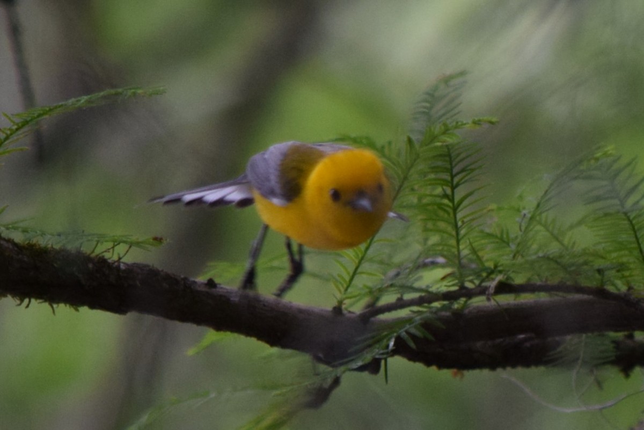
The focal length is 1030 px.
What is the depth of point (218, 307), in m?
0.320
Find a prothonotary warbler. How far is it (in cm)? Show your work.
Pixel: (306, 197)
Edge pixels: (155, 201), (390, 194)
Size in the image = sqrt((390 - 155)**2 + (201 - 194)**2) = 235 px
Actual size ~ 9.5 cm
Depth = focal length * actual size / size in the image = 1030 * 9.5 / 235 = 41.6 cm
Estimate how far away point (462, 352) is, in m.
0.339
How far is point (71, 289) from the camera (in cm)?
30.2
